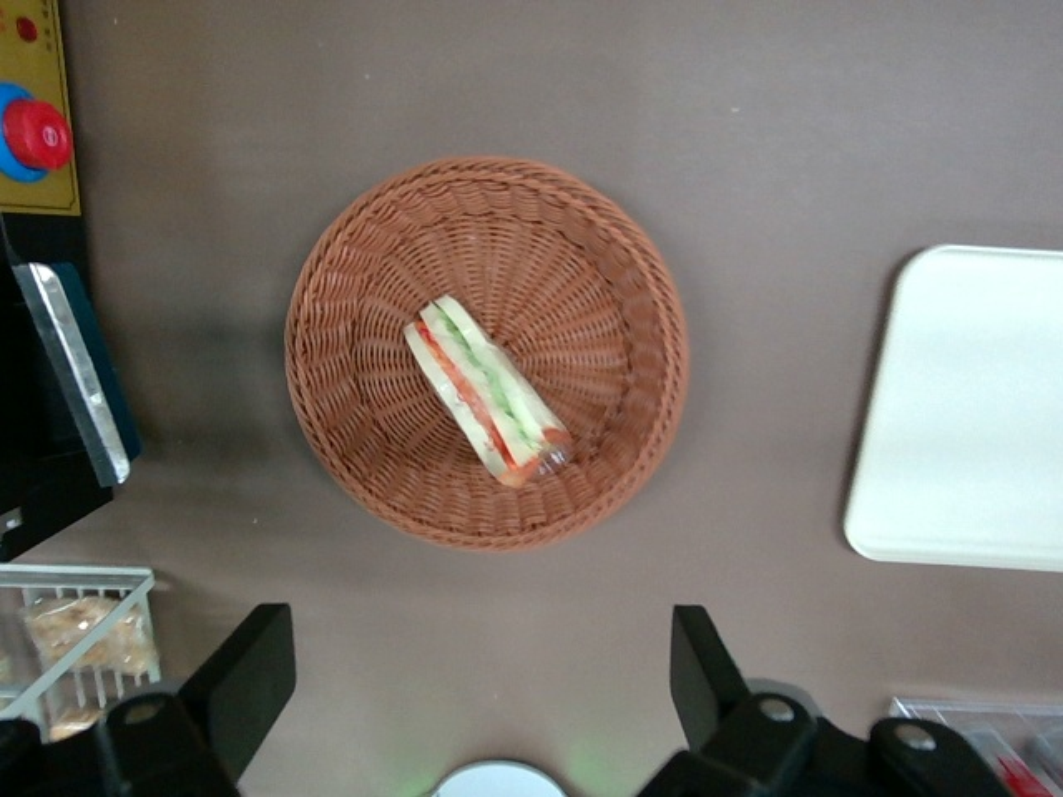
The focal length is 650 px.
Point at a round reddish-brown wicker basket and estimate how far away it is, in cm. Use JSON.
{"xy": [357, 249], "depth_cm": 46.3}
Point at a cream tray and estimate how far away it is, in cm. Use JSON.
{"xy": [972, 407], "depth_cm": 52.1}
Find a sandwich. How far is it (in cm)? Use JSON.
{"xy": [487, 392], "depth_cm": 43.3}
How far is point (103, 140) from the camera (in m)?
0.480
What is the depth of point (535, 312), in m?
0.492
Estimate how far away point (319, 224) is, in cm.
49.5
